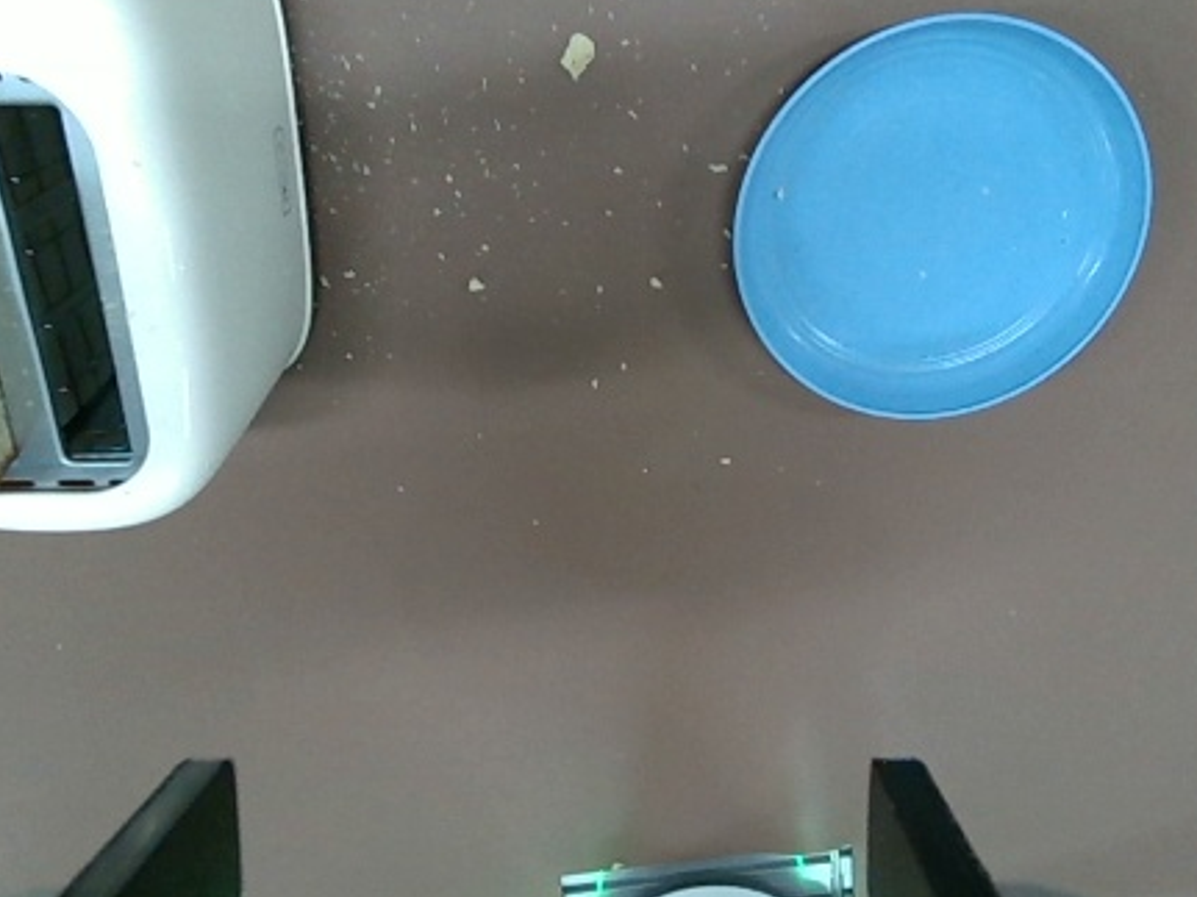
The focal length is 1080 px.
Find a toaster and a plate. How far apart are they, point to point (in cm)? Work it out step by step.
Toaster: at (70, 15), depth ≈ 32.3 cm
Plate: at (945, 198), depth ≈ 51.7 cm
Offset across the image ≈ 32.2 cm
Depth offset = 51.7 − 32.3 = 19.4 cm
Total distance = √(offset across the image² + depth offset²) = √(32.2² + 19.4²) = 37.6 cm
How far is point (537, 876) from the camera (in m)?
0.712
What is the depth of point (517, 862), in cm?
70.6
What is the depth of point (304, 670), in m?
0.632
